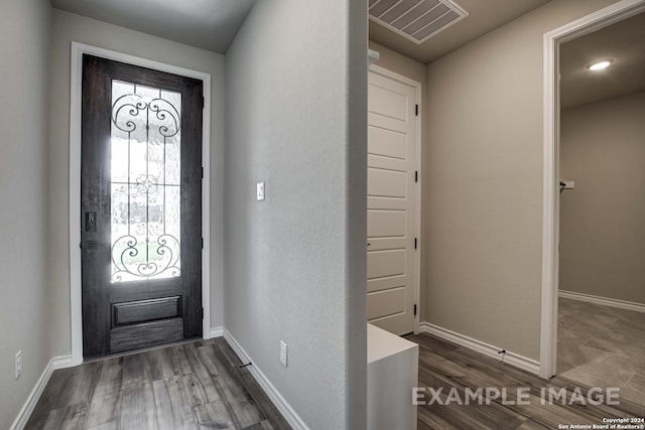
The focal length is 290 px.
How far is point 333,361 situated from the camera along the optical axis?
1.28 metres

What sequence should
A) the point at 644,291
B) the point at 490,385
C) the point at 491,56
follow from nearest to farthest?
the point at 490,385, the point at 491,56, the point at 644,291

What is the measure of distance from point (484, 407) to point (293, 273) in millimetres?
1416

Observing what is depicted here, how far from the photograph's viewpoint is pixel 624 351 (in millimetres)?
2492

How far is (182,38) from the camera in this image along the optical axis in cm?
254

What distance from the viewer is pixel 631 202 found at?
3.66 m

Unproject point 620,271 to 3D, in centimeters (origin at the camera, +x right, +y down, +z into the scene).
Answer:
(384, 73, 376)

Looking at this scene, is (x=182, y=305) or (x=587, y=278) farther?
(x=587, y=278)

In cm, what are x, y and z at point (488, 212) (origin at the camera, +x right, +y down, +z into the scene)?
(141, -2, 248)

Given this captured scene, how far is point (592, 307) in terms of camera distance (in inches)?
148

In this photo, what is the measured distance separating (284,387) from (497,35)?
3.06 meters

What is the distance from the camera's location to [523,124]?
223 cm

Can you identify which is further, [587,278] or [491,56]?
[587,278]

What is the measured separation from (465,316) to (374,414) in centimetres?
169

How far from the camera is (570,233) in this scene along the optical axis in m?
4.22

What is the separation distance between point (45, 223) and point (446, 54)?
3.59 meters

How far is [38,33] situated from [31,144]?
2.44 ft

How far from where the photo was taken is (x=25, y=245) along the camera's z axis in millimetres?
1690

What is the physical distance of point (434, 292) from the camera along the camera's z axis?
114 inches

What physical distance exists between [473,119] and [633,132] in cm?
279

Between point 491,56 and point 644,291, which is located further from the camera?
point 644,291

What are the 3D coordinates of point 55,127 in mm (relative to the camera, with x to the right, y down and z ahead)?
(-1973, -649, 2158)

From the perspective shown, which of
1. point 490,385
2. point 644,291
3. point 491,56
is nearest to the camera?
point 490,385
